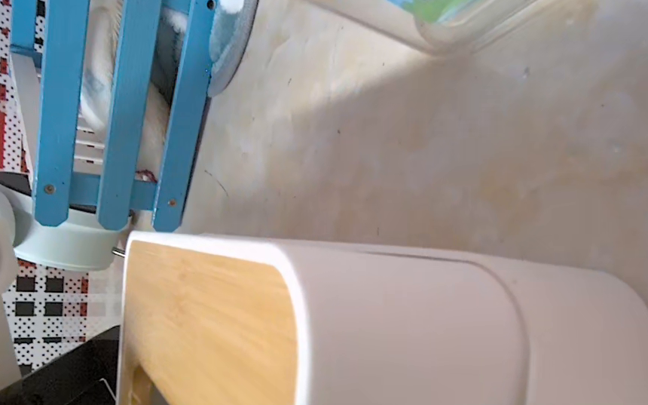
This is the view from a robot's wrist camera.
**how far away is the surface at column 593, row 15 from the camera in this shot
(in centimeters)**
Roughly 15.7 centimeters.

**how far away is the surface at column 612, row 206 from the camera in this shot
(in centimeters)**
Roughly 14.2 centimeters.

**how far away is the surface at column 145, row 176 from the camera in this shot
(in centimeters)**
Roughly 39.6 centimeters.

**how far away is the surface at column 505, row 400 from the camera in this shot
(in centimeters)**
Roughly 8.6 centimeters.

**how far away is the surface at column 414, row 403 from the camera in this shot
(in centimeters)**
Roughly 7.5 centimeters.

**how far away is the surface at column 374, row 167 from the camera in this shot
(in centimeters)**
Roughly 22.7 centimeters.

